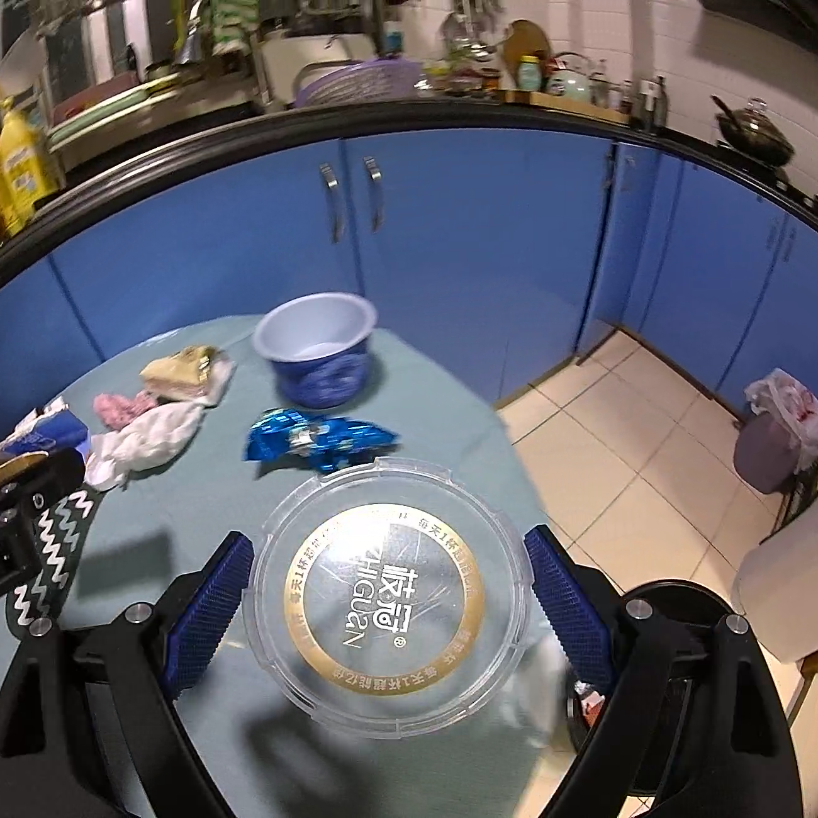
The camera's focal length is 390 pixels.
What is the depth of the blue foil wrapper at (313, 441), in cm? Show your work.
Actual size ≈ 8.5 cm
Endpoints: (248, 431), (382, 453)
Apparent size = √((382 − 248)² + (453 − 431)²) = 136 px
Depth = focal length × actual size ÷ apparent size = 390 × 8.5 ÷ 136 = 24.4 cm
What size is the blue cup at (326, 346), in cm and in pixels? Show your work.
Actual size ≈ 7.6 cm
Endpoints: (274, 373), (376, 322)
Apparent size = √((376 − 274)² + (373 − 322)²) = 114 px
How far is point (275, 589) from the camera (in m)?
0.102
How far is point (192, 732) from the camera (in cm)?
13.1
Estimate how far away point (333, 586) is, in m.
0.103
